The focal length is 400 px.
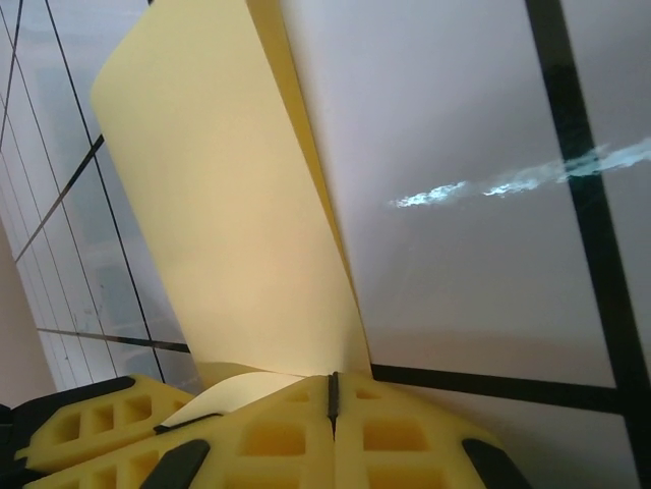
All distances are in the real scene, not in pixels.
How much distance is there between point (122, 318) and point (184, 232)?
12.2cm

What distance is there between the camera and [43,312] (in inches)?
19.11

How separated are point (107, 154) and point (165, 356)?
98 millimetres

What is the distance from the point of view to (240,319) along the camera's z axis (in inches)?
5.03

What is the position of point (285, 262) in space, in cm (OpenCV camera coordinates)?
(-1.0, 0.3, 10.3)

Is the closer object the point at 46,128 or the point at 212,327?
the point at 212,327

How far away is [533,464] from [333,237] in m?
0.055

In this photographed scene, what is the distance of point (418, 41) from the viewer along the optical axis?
0.064 meters

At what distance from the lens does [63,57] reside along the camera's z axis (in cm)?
19.5

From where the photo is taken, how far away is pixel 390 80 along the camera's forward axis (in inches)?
2.74

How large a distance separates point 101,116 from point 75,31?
4.5 centimetres

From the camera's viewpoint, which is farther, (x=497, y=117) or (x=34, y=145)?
(x=34, y=145)

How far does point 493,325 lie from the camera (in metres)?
0.067

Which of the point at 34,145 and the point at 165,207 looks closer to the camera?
the point at 165,207

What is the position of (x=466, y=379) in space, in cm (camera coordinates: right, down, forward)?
(2.6, 2.4, 7.3)

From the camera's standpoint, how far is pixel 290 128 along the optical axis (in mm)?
88

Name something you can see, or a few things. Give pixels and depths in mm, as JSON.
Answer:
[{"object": "sheet", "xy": [225, 204], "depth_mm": 116}]

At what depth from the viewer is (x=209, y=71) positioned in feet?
0.340
